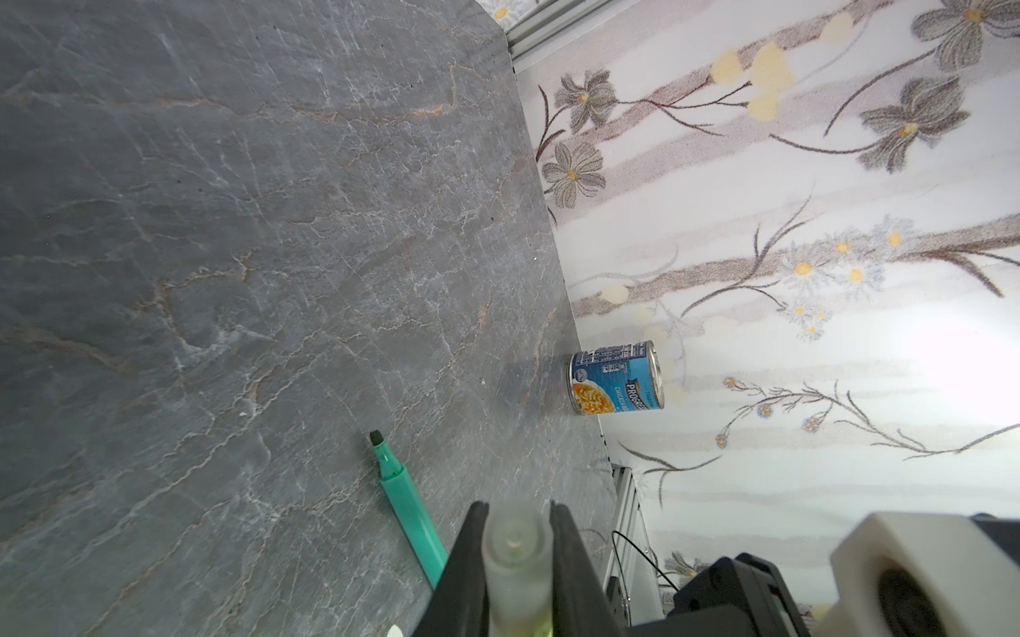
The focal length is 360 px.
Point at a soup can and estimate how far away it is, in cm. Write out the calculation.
Position in the image: (614, 377)
Opposite edges: (567, 385), (660, 374)
Size in pixels = sqrt((660 - 567)^2 + (385 - 374)^2) = 94 px
Real size ≈ 11.7 cm
Distance from the camera = focal length * real size / size in pixels = 360 * 11.7 / 94 = 44.8 cm
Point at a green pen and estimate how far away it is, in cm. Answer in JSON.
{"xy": [398, 485], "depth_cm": 19.9}
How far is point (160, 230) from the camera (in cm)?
13.8
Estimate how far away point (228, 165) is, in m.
0.16
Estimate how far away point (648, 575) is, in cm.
62.2
